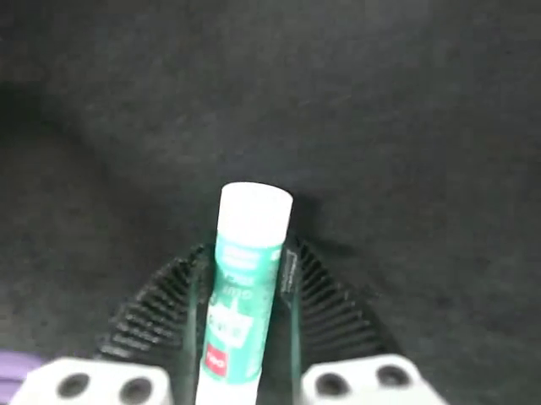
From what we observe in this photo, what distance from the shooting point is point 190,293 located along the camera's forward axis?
0.106m

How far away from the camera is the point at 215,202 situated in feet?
0.414

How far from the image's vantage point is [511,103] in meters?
0.107

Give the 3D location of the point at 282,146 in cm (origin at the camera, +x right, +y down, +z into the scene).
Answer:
(0.1, -1.7, 11.5)

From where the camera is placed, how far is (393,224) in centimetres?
12.1

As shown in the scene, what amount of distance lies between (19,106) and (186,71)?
0.058 metres

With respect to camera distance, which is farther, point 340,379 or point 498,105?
point 498,105

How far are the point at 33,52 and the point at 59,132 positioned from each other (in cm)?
2.5

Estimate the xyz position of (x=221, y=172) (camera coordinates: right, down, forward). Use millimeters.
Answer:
(-18, -10, 121)

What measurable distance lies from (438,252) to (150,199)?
0.313 feet

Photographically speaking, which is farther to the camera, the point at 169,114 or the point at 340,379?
the point at 169,114

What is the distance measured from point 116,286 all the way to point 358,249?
8.9cm

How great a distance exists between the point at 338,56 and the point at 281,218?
0.050 m

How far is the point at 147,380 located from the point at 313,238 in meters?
0.066

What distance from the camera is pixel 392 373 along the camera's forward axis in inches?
3.16

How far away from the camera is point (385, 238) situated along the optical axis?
0.123 metres

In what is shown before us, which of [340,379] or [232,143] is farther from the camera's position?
[232,143]

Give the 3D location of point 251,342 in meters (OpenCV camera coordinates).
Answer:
(-0.009, 0.048, 0.130)

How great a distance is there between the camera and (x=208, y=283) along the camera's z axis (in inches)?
4.79

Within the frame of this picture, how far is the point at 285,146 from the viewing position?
0.115 m

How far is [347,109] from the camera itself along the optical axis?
10.9cm
